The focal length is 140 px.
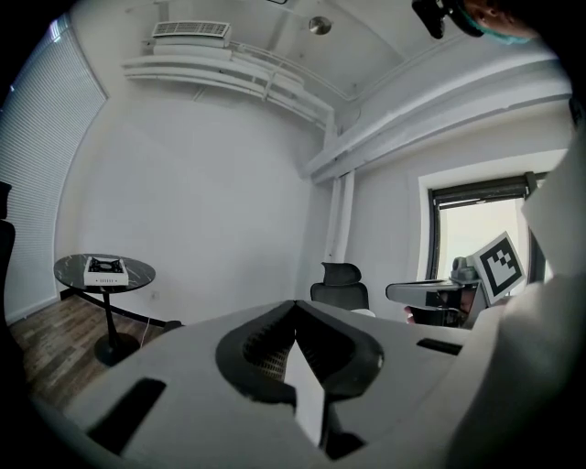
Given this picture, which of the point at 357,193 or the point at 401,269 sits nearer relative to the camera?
the point at 401,269

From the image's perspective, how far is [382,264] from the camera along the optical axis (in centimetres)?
105.5

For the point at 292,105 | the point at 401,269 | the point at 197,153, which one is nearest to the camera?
the point at 401,269

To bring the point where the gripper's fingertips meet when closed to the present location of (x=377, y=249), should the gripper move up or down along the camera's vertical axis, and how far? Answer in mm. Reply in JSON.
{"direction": "down", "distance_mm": 92}

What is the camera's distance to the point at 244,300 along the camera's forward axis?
4.565 feet

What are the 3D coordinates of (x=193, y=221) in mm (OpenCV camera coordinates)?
(-981, -124, 1205)

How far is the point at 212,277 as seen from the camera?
1.268m

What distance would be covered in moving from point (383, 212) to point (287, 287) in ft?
4.345

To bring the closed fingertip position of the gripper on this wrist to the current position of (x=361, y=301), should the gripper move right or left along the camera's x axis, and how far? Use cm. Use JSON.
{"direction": "right", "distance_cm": 51.3}

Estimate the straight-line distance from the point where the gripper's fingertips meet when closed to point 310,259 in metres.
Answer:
1.684

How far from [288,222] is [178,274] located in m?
1.330

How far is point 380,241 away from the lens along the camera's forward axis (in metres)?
1.122

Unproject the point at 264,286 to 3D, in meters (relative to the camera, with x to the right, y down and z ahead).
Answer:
(-0.318, 0.598, 1.494)

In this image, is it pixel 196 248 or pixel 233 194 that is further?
pixel 233 194

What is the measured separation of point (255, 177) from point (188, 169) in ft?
2.405

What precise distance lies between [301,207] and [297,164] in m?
0.584

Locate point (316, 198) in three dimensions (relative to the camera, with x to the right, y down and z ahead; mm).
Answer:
(325, -476, 1812)

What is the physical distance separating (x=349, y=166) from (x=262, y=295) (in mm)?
1676

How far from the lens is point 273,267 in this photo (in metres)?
1.544

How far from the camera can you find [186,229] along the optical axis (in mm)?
1173

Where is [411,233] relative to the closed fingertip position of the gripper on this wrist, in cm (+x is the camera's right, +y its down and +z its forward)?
(91.0, -5.7, 75.9)

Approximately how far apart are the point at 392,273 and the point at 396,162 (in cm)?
103.4

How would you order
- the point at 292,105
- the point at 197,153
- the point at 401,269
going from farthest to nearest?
1. the point at 292,105
2. the point at 197,153
3. the point at 401,269

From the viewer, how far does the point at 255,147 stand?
1.477 m

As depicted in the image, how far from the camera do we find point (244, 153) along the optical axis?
4.656ft

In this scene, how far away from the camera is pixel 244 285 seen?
1404 millimetres
